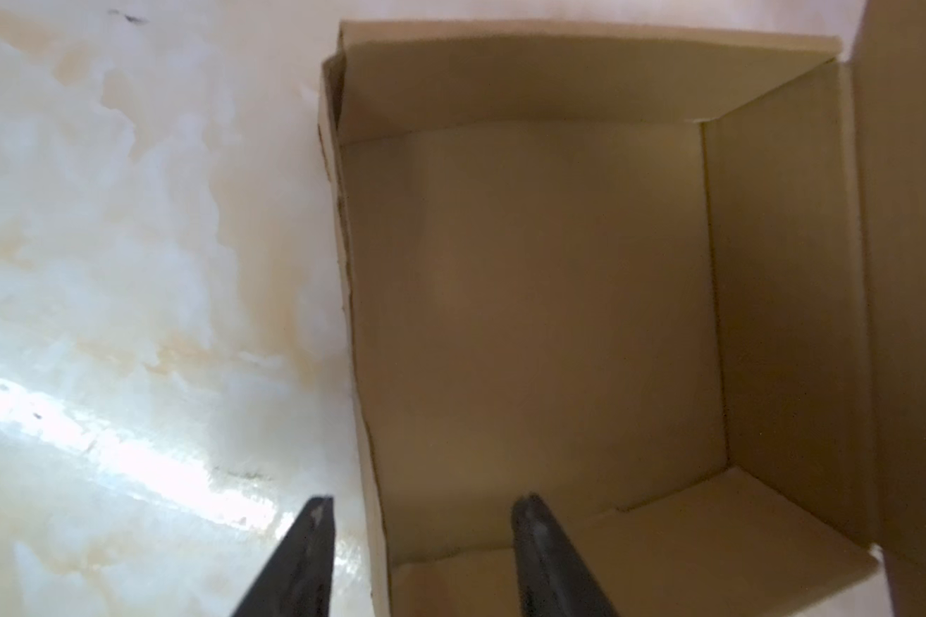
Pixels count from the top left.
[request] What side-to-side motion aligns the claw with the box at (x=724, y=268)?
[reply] Right by 123 mm.
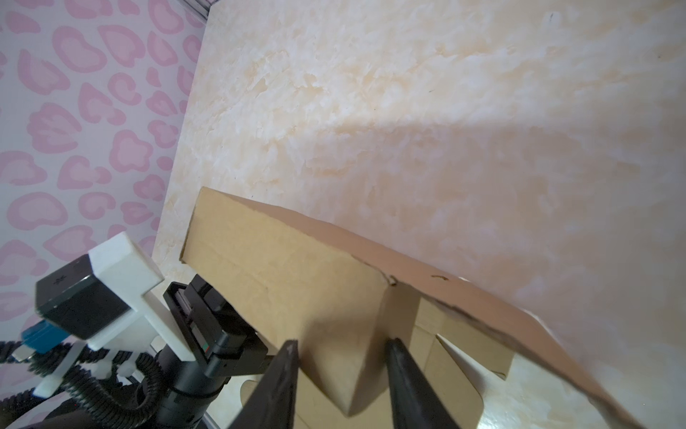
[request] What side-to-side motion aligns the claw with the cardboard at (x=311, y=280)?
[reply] Left by 11 mm.
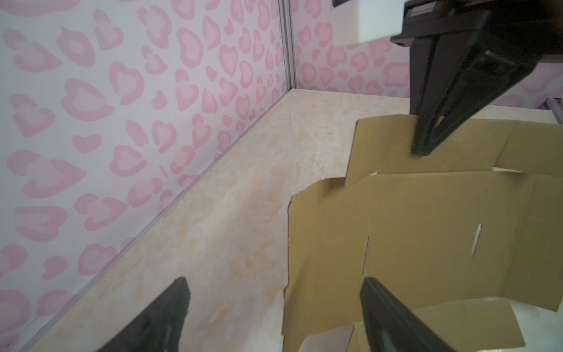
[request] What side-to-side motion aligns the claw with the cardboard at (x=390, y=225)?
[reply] Right by 114 mm.
